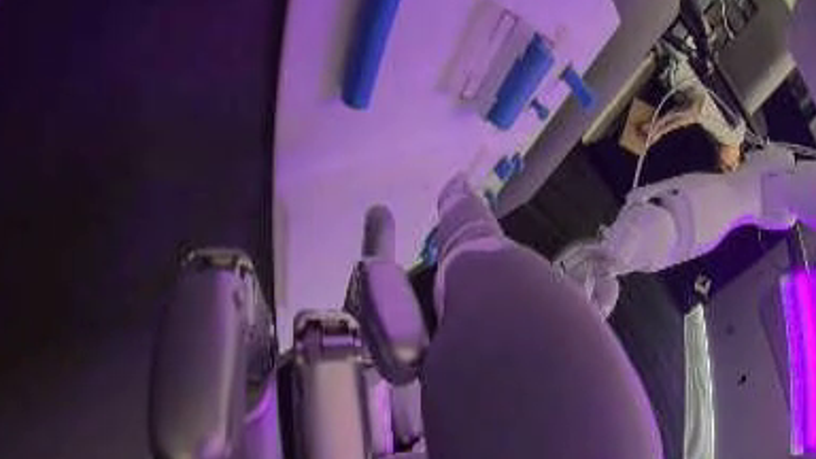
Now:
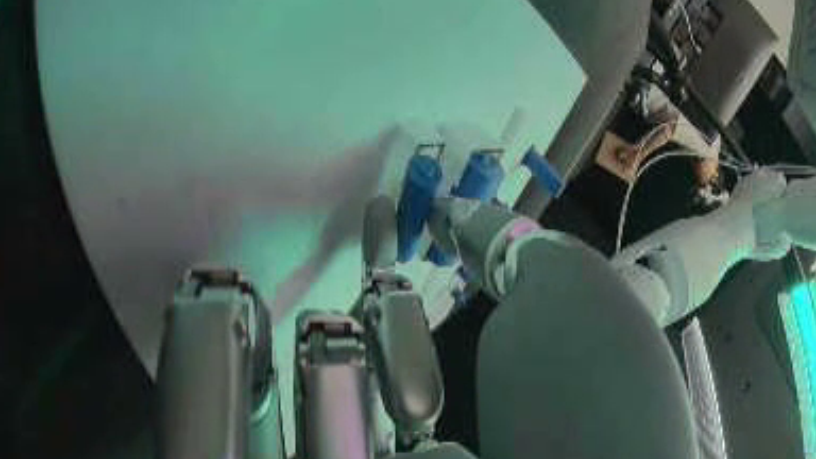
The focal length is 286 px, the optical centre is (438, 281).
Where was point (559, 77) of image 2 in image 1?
[597, 11]
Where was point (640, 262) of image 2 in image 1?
[653, 201]
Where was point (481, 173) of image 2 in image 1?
[538, 50]
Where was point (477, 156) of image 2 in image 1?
[535, 38]
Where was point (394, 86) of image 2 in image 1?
out of view
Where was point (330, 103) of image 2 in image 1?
out of view
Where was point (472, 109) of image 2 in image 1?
[532, 8]
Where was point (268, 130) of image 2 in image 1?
out of view
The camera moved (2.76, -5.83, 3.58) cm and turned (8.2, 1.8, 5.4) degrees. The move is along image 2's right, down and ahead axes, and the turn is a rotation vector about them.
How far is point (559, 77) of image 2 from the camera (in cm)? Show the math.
In image 1: (597, 11)
Lens distortion: too large to triangulate
Estimated depth ≈ 20.9 cm
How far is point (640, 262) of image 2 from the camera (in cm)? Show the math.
In image 1: (653, 201)
Lens distortion: too large to triangulate
Estimated depth ≈ 37.1 cm
